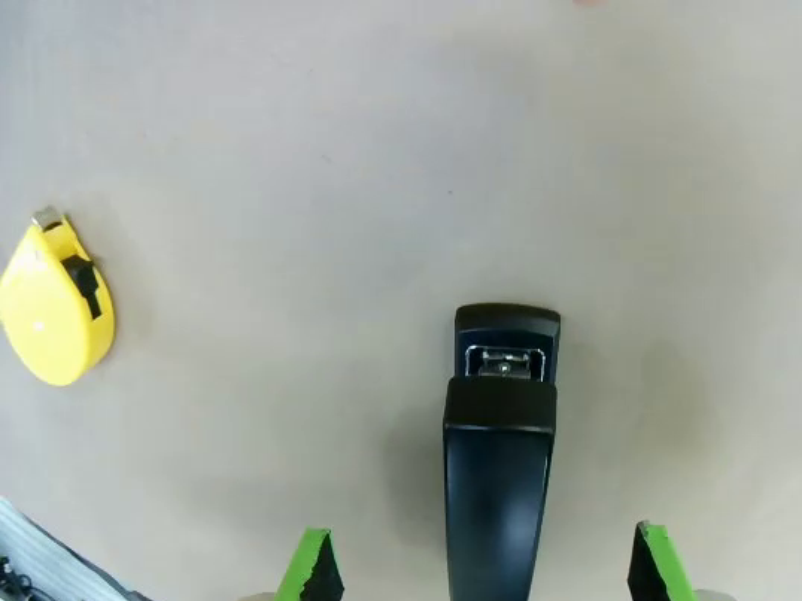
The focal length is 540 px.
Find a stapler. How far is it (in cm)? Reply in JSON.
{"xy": [503, 470], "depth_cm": 13.1}
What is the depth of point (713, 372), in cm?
17.2
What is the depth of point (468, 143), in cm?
14.6
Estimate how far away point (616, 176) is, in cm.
14.7
